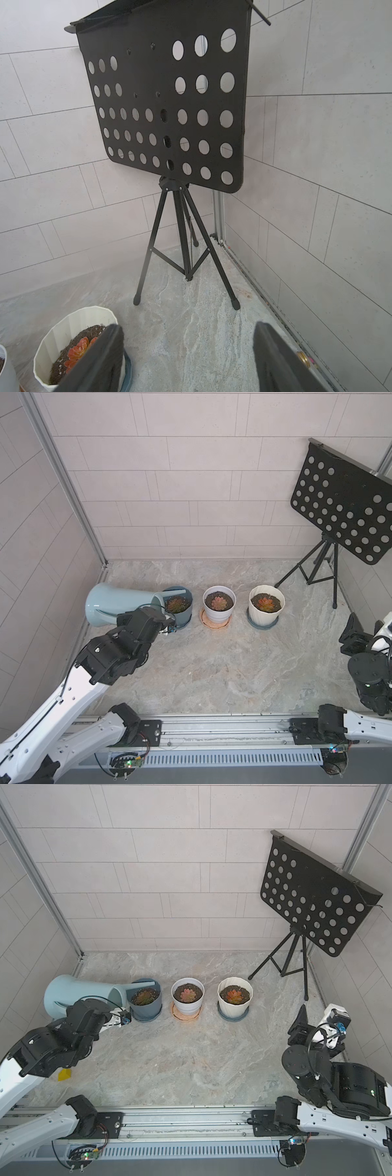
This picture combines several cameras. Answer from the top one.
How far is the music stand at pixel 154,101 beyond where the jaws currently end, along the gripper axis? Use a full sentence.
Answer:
Measured along the approach axis, the fingertips are short of the music stand at pixel 154,101 by 37.7 cm.
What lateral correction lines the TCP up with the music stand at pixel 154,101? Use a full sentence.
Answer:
Measured left/right from the fingertips, the music stand at pixel 154,101 sits 6.4 cm left.
